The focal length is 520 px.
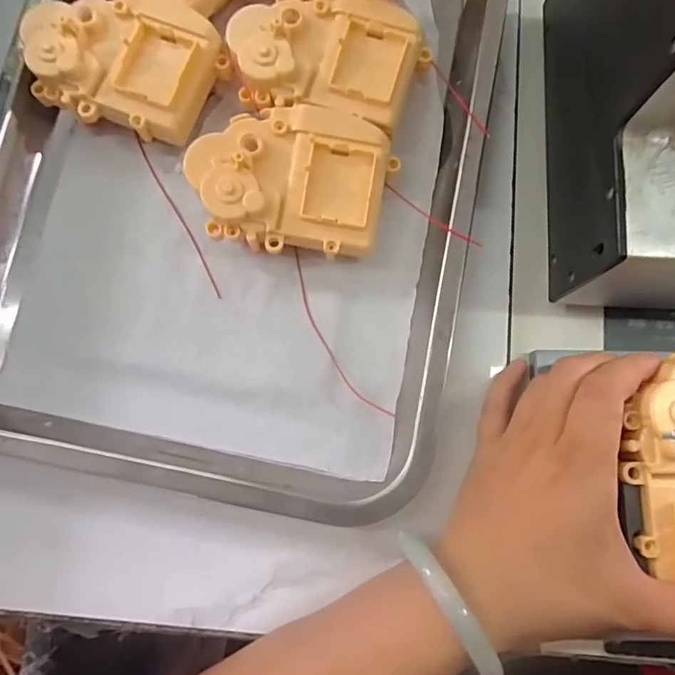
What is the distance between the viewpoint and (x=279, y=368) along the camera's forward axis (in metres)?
0.269

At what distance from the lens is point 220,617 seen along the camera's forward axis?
251 millimetres

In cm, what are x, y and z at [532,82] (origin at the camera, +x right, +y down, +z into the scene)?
(11.3, -14.8, 29.6)

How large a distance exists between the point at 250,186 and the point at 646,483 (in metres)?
0.216

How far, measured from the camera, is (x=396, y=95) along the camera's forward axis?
0.264 metres

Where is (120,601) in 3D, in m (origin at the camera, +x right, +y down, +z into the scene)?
(-0.109, 0.133, 0.262)

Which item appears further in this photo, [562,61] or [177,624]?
[562,61]

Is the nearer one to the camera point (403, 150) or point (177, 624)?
point (177, 624)

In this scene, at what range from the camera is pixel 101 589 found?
26.4 cm

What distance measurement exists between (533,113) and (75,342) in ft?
0.927

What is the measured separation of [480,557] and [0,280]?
0.274 metres

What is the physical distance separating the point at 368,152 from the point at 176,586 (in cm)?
23.6

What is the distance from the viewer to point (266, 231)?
0.253 meters

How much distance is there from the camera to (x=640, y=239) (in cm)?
19.9

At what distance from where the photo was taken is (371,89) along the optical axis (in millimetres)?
263

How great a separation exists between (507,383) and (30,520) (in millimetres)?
255

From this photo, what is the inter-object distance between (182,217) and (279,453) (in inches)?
5.46

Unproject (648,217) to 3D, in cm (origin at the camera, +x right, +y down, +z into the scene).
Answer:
(12.3, -4.7, 20.1)

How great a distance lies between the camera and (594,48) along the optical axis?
0.271 meters

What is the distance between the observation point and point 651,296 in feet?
0.881
